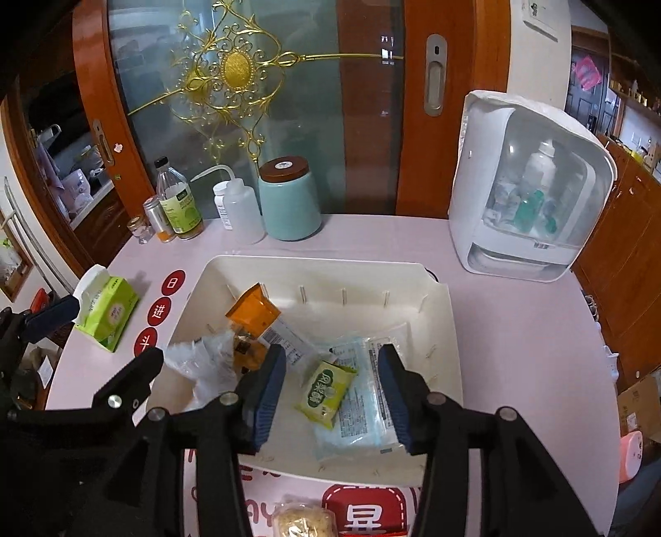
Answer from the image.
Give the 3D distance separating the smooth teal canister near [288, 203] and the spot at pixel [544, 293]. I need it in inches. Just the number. 20.0
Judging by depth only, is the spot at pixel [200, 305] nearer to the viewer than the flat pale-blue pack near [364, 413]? no
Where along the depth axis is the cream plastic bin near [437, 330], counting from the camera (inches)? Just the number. 11.1
